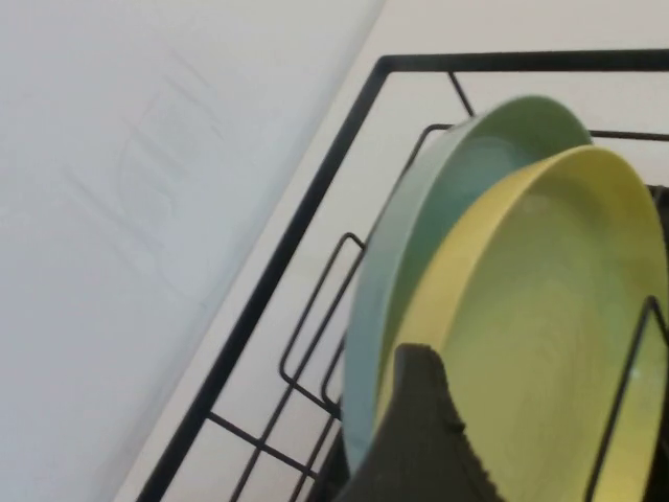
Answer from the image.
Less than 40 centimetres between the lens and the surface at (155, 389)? no
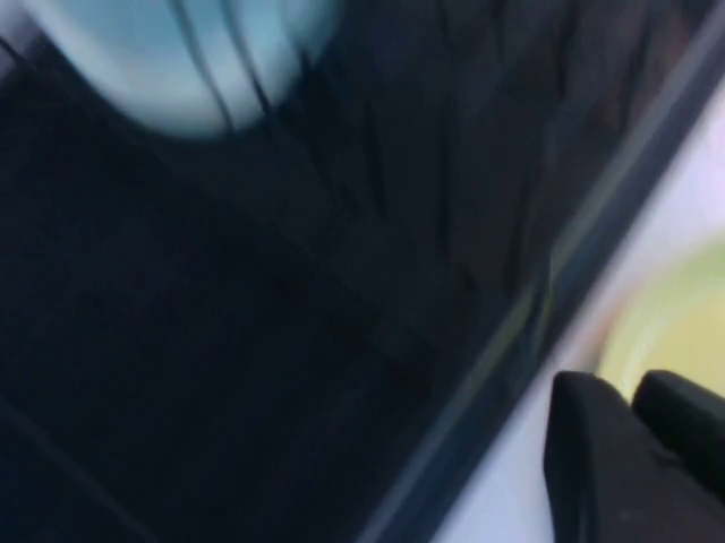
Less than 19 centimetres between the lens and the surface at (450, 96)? no
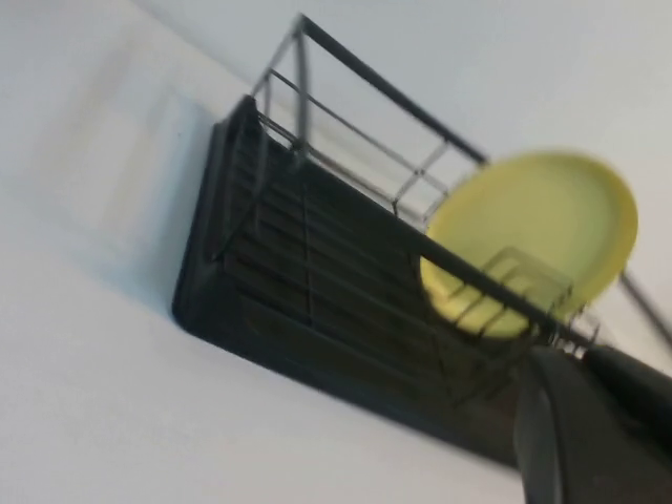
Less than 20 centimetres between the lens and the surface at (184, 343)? no
